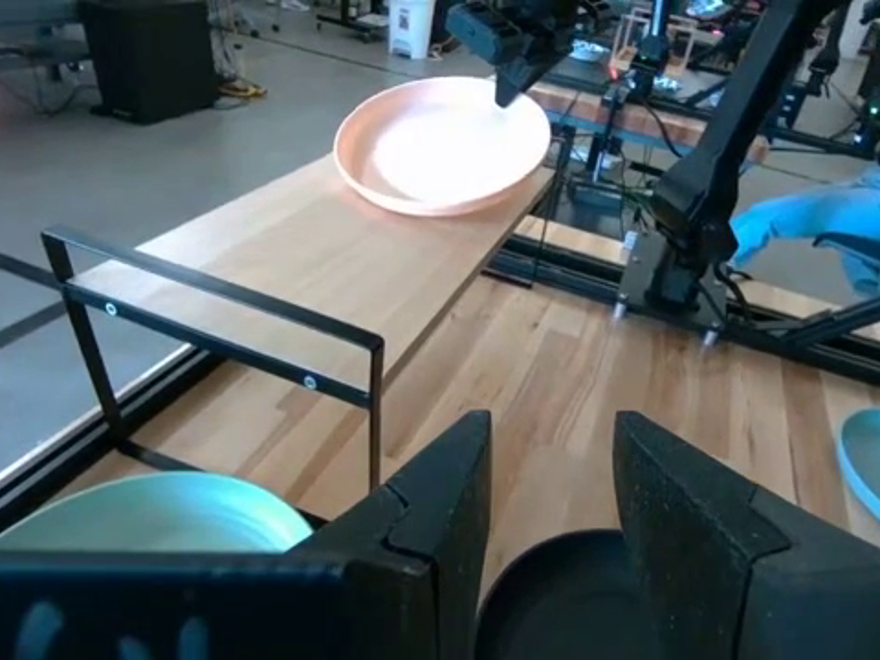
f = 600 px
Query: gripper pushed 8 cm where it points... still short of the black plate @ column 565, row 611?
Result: yes
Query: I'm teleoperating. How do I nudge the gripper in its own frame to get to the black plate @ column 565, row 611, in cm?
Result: right 2.7 cm, down 23.6 cm, forward 19.6 cm
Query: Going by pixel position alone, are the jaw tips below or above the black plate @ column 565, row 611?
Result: above
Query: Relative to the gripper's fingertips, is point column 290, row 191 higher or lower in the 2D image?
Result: higher
